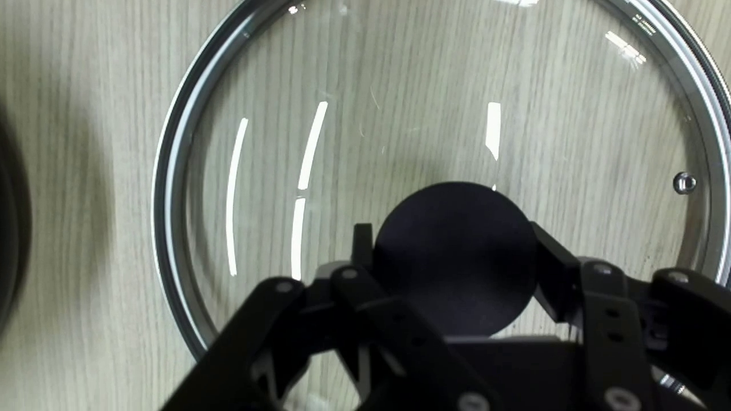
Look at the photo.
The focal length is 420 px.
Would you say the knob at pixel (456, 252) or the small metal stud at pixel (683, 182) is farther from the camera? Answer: The small metal stud
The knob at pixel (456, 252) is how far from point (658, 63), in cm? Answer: 14.3 centimetres
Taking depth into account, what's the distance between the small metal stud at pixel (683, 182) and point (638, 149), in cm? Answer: 2.7 centimetres
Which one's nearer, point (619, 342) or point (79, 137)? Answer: Point (619, 342)
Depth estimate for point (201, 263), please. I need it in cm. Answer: 22.1 centimetres
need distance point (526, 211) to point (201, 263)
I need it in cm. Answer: 17.0 centimetres
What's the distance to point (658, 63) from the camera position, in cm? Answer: 19.4 centimetres
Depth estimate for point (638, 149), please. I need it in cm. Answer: 20.3 centimetres
